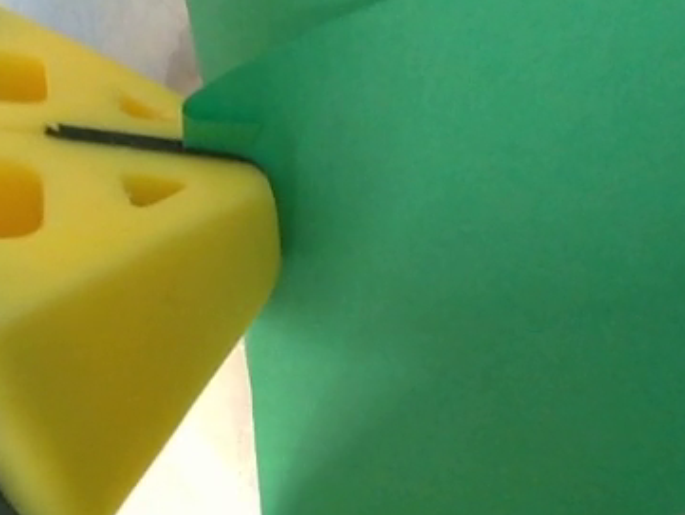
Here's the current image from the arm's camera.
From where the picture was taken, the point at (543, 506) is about 6.8cm away.
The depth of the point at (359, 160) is 7.0cm.
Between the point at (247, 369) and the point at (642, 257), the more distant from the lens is the point at (247, 369).
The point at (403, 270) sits 7.0cm from the camera.
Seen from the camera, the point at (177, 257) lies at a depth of 6.1cm.
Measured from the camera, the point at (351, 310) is 7.6cm away.
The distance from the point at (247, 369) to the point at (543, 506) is 4.2cm.
